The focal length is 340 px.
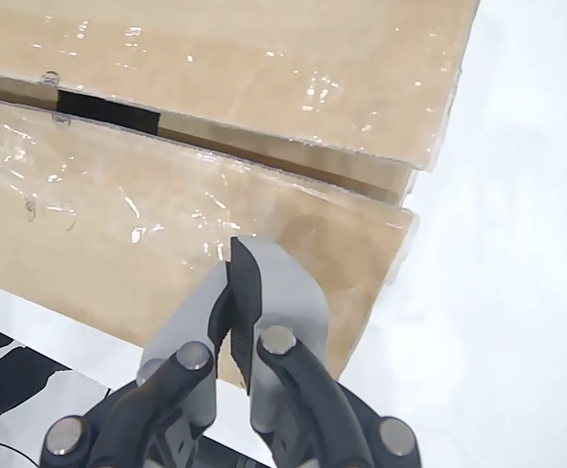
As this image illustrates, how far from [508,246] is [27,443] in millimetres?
1350

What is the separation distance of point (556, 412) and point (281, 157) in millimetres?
363

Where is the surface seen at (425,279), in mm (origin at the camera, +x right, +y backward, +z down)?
(125, -318, 44)

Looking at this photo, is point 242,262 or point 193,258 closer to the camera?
point 242,262

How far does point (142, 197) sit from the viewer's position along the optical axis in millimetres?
158

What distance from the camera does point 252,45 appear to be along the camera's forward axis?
0.130m

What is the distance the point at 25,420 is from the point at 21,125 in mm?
1221

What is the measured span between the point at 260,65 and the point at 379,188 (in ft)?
0.240

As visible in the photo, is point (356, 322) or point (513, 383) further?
point (513, 383)

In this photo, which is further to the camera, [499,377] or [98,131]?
[499,377]

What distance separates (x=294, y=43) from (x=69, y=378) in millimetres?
1160

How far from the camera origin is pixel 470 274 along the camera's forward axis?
311mm

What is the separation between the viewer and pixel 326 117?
5.04 inches

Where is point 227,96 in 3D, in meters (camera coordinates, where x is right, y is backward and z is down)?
(-0.022, -0.130, -0.052)

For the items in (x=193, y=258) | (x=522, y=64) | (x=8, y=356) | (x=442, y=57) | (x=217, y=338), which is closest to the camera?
(x=217, y=338)

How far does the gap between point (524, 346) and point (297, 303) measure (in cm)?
32.0

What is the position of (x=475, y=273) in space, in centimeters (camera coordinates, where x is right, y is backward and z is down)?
(16.6, -31.1, 3.7)

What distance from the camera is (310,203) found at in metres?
0.143

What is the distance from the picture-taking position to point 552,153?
0.285 m

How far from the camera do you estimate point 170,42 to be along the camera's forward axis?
13.2 cm

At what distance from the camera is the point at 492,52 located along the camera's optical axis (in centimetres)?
27.8

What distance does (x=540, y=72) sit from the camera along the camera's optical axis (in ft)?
0.905

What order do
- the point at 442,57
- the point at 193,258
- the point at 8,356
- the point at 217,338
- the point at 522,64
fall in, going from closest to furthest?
the point at 217,338, the point at 442,57, the point at 193,258, the point at 522,64, the point at 8,356
